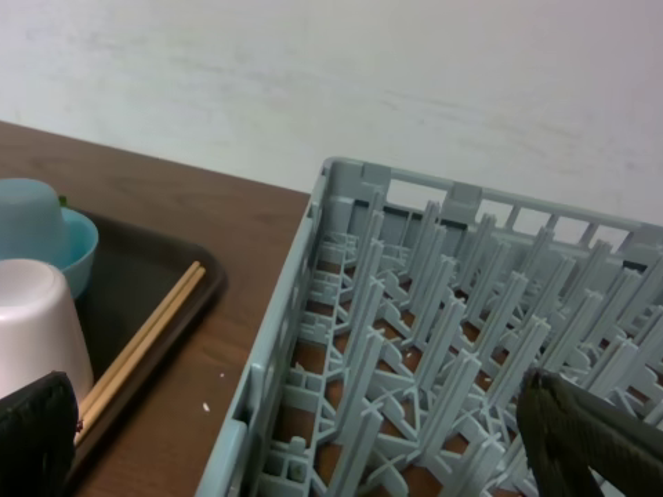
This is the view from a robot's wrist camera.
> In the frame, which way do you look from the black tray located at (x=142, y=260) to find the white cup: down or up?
down
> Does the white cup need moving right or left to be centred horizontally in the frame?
right
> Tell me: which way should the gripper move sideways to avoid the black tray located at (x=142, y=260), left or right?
right
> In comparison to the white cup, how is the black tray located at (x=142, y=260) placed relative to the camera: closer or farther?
farther
